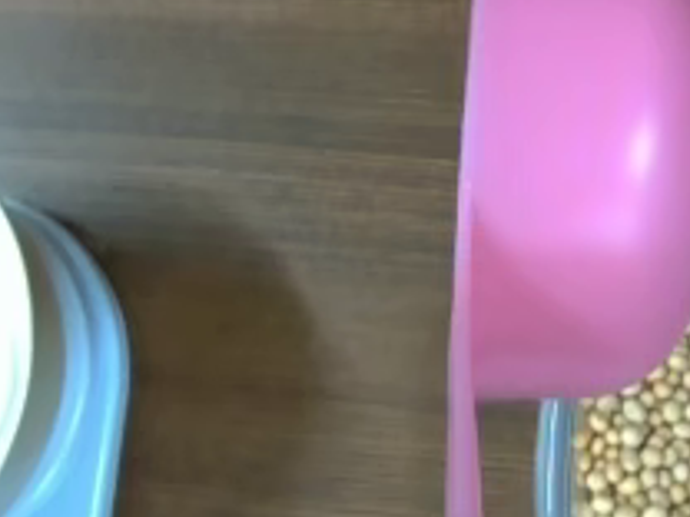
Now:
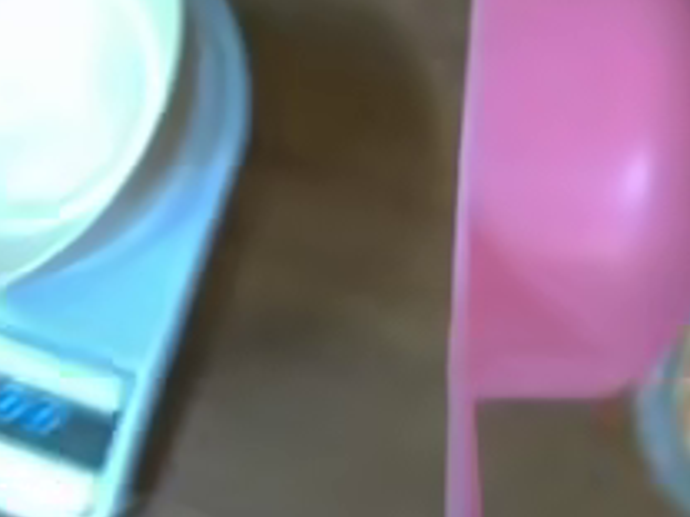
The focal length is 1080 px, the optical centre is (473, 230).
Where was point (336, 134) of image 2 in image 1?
[216, 347]
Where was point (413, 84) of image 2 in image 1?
[278, 283]
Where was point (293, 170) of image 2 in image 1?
[182, 391]
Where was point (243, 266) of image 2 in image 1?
[153, 496]
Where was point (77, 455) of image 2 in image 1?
out of view
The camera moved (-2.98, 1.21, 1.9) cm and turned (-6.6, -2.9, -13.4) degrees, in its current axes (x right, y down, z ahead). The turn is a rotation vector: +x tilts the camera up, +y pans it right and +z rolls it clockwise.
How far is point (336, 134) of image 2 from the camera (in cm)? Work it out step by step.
Match in image 1: (216, 347)
Lens distortion: small
With the camera's turn undone = (216, 347) rotated by (6.6, 2.9, 13.4) degrees = (268, 167)
Disparity in x = 268 - 336 = -68 px
Pixels from centre = 268 - 473 = -205 px
Depth = (focal length * move right - pixels from centre * move ahead) / disparity = (1080 * (-2.98) - (-205) * 1.9) / (-68) = (-3218.4 - (-389.5)) / (-68) = -2828.9 / (-68) = 41.6 cm
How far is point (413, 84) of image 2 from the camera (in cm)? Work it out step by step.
Match in image 1: (278, 283)
Lens distortion: small
With the camera's turn undone = (278, 283) rotated by (6.6, 2.9, 13.4) degrees = (341, 119)
Disparity in x = 341 - 413 = -72 px
Pixels from centre = 341 - 473 = -132 px
Depth = (focal length * move right - pixels from centre * move ahead) / disparity = (1080 * (-2.98) - (-132) * 1.9) / (-72) = (-3218.4 - (-250.8)) / (-72) = -2967.6 / (-72) = 41.2 cm
